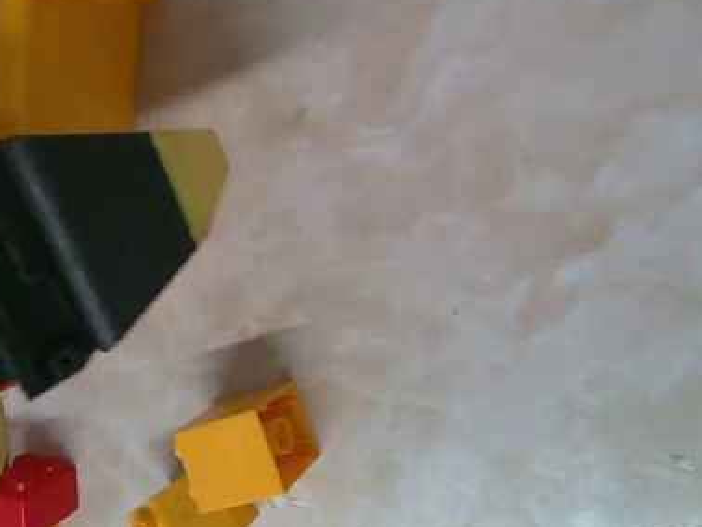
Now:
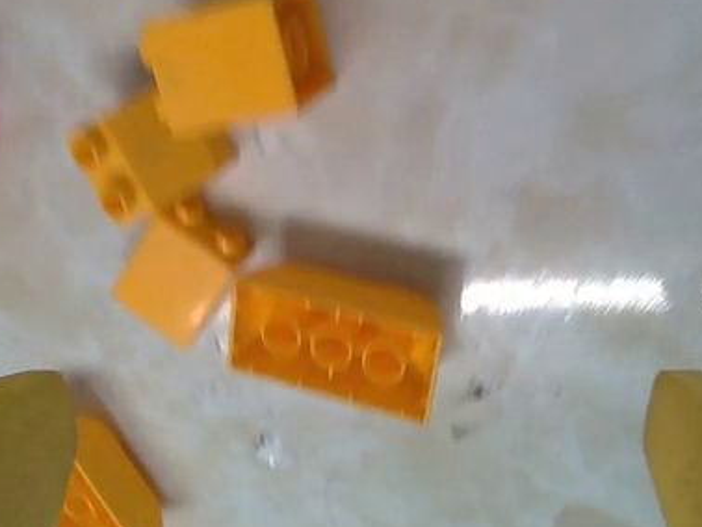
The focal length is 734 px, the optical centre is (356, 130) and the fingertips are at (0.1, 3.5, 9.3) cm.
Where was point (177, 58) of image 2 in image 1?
[198, 455]
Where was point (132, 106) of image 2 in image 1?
[173, 485]
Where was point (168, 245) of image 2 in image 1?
out of view
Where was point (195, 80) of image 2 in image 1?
[212, 471]
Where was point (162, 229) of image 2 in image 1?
out of view
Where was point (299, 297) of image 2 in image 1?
out of view
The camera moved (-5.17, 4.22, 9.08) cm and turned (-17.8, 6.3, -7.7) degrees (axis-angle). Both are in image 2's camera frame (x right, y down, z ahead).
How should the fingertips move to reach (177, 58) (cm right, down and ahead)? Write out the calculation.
In image 1: (198, 455)
Lens distortion: small
Without the rotation = (198, 455) rotated by (17.8, -6.3, 7.7) degrees = (101, 187)
Parallax in y = 187 - 58 = 129 px
Pixels from centre = 187 - 130 = 57 px
Depth = (focal length × move down - pixels from centre × move ahead) / parallax = (734 × 4.22 - 57 × 9.08) / 129 = (3097.48 - 517.56) / 129 = 2579.92 / 129 = 20.0 cm
Right of the camera = (x - centre x) × depth / focal length = (177 - 356) × 20.0 / 734 = -4.9 cm
Down from the camera = (y - centre y) × depth / focal length = (58 - 130) × 20.0 / 734 = -2.0 cm
From the fingertips = (right, down, depth) - fingertips = (-4.9, -2.0, 20.0) - (0.1, 3.5, 9.3) = (-5.0, -5.5, 10.7) cm
If I closed now, would that point be between the fingertips? no
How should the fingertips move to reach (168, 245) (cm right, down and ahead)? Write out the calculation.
In image 1: out of view, so can't triangulate
Depth ≈ 22.9 cm
Right of the camera = (x - centre x) × depth / focal length = (168 - 356) × 22.9 / 734 = -5.9 cm
Down from the camera = (y - centre y) × depth / focal length = (245 - 130) × 22.9 / 734 = 3.6 cm
From the fingertips = (right, down, depth) - fingertips = (-5.9, 3.6, 22.9) - (0.1, 3.5, 9.3) = (-6.0, 0.1, 13.6) cm
If I closed now, would that point be between the fingertips? no
